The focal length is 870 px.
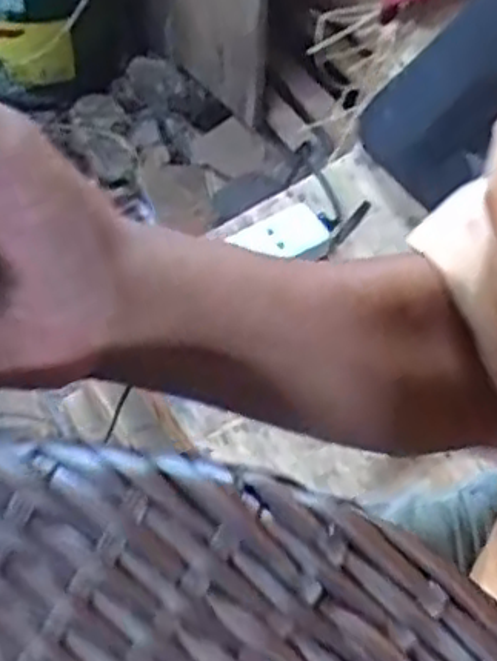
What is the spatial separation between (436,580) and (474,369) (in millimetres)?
165

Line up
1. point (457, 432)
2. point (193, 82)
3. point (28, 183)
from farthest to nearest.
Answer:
point (193, 82)
point (457, 432)
point (28, 183)

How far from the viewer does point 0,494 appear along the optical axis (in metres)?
0.243

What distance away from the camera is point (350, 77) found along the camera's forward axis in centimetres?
104.1

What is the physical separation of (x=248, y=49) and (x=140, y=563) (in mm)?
1245

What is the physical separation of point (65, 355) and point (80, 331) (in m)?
0.010

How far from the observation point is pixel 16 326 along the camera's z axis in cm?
27.1

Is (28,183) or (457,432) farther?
(457,432)

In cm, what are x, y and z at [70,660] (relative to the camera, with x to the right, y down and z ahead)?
(-5.1, 9.4, 23.7)

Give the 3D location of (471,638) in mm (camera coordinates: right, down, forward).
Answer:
(61, 84, 232)

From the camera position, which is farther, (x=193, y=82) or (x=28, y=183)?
(x=193, y=82)

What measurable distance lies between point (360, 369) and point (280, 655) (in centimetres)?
15.3

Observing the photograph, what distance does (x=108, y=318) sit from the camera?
28.0 centimetres

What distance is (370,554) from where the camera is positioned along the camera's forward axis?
0.235 m

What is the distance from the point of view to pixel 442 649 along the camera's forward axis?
0.232 m

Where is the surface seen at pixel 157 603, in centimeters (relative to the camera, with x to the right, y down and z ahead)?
(-2.6, 7.7, 23.7)

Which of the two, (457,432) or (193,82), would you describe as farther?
(193,82)

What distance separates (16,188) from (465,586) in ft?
0.546

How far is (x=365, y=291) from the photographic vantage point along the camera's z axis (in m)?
0.352

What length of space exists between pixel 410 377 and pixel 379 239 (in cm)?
44.2

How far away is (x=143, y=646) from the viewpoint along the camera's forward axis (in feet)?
0.775

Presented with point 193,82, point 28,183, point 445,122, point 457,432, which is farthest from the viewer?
point 193,82

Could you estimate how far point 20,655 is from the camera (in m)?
0.238
